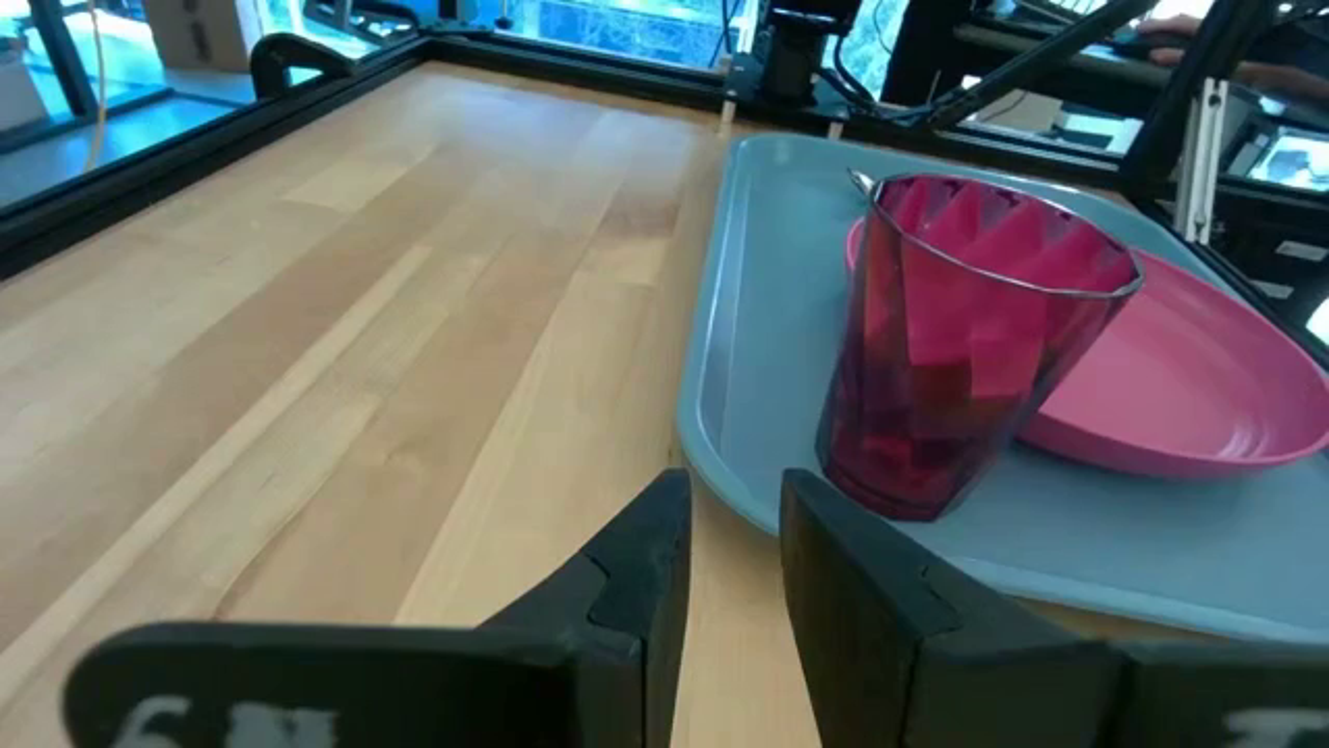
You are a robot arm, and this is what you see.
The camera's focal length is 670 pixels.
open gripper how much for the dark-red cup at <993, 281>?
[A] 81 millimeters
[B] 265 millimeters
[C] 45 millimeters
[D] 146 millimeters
A
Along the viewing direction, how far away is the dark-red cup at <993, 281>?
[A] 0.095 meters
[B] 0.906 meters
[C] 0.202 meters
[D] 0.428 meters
C
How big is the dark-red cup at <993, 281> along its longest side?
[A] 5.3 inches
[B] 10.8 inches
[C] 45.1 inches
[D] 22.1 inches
A
